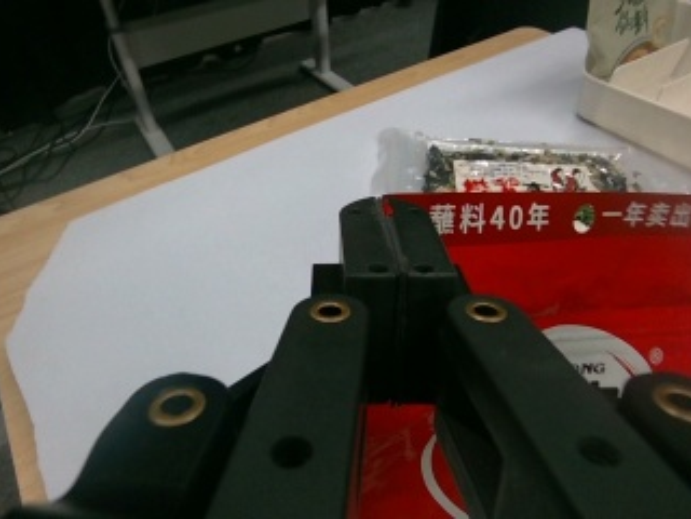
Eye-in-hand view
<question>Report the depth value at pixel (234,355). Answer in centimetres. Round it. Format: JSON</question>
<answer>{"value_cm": 31}</answer>
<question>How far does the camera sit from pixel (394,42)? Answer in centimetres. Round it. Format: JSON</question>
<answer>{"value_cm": 229}</answer>
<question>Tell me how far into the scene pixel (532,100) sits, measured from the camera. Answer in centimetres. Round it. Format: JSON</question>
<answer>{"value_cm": 54}</answer>
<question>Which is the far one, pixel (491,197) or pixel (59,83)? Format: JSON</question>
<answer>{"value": "pixel (59,83)"}</answer>
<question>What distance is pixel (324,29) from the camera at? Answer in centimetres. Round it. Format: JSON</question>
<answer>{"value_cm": 185}</answer>
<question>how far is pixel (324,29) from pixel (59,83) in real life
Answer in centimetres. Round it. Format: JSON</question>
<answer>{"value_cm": 107}</answer>
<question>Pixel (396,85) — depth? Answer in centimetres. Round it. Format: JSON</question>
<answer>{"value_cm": 59}</answer>
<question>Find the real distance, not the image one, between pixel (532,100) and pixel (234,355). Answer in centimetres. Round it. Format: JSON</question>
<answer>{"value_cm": 44}</answer>
